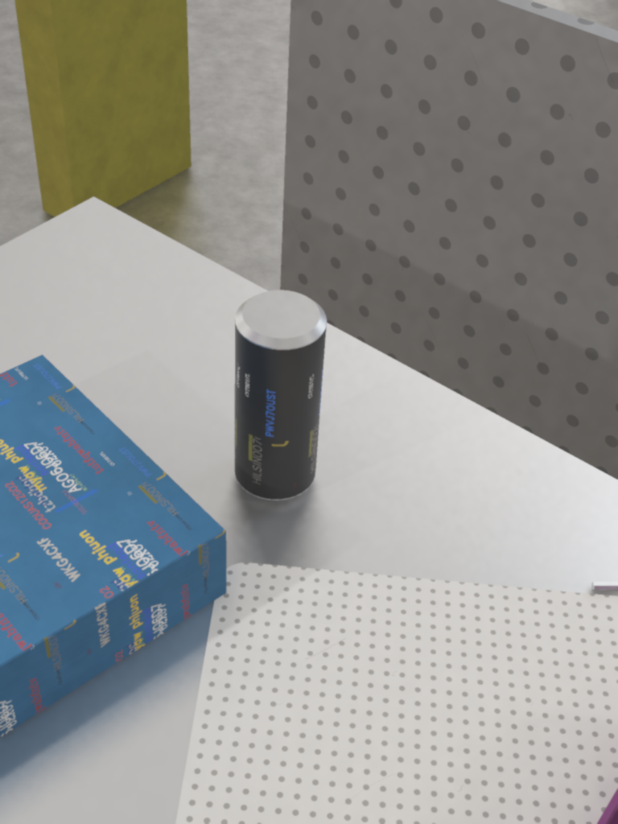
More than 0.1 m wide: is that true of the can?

No

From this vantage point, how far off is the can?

0.650 m

